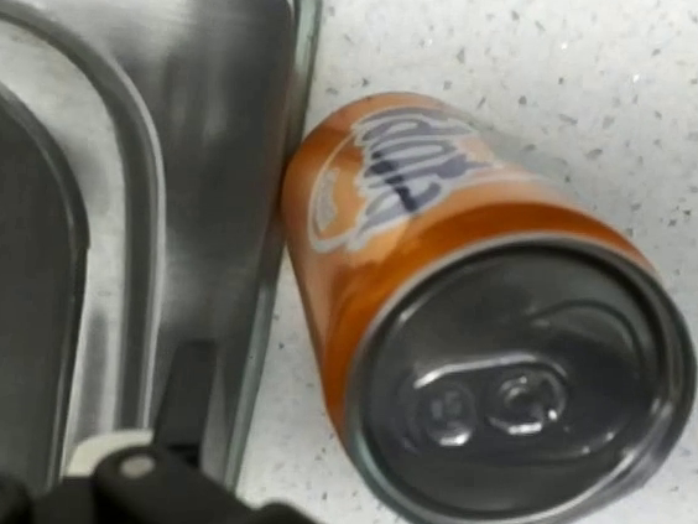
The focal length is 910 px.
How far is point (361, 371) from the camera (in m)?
0.136
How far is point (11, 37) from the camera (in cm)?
21.3
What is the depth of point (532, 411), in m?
0.138
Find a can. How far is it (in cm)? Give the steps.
Position in the image: (503, 348)
Edges: (321, 381), (618, 233)
Size in pixels = √((618 - 321)² + (381 - 233)²) = 332 px
True size ≈ 4.9 cm
Depth = focal length × true size / size in pixels = 910 × 4.9 / 332 = 13.4 cm
